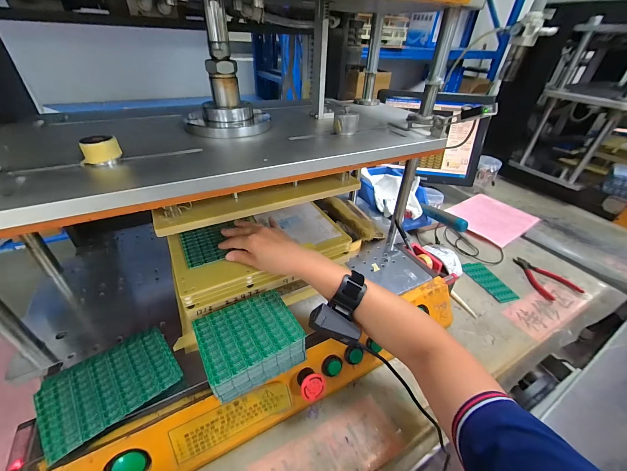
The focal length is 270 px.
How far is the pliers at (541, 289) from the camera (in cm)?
68.7
